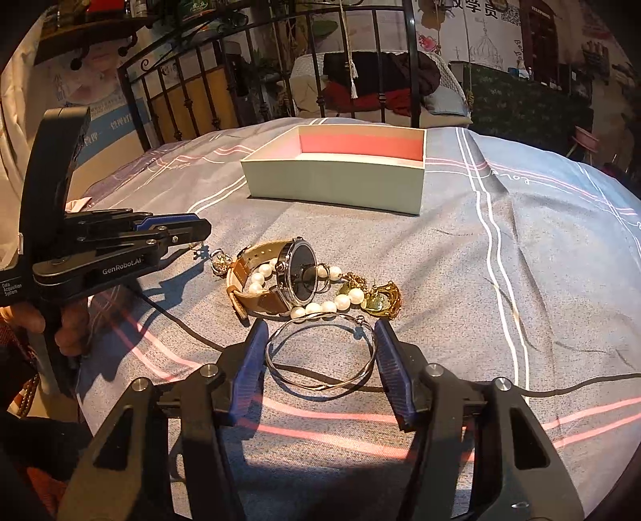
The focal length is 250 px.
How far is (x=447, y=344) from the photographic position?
11.4 centimetres

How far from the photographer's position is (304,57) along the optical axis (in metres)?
1.366

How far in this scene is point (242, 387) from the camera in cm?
7.2

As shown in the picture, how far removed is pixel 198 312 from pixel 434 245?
0.575 feet

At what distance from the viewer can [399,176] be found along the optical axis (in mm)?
202

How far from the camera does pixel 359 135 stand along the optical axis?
0.324 metres

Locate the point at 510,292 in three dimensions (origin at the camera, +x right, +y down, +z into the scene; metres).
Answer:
(0.131, 0.023, 0.131)

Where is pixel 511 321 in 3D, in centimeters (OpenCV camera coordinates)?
(12.0, 3.9, 11.6)

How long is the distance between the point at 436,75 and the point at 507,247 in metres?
1.693

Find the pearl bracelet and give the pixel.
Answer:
[321, 307]

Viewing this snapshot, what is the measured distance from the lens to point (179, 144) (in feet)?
2.179

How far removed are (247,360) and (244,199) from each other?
238 mm

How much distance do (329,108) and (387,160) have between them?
4.091 ft

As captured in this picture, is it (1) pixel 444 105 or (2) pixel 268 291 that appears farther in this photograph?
(1) pixel 444 105

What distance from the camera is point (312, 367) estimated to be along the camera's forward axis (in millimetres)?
115

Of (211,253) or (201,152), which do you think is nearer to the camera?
(211,253)

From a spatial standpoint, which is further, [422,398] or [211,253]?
[211,253]

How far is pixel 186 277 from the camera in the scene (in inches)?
7.04

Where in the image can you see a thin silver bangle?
(321, 353)
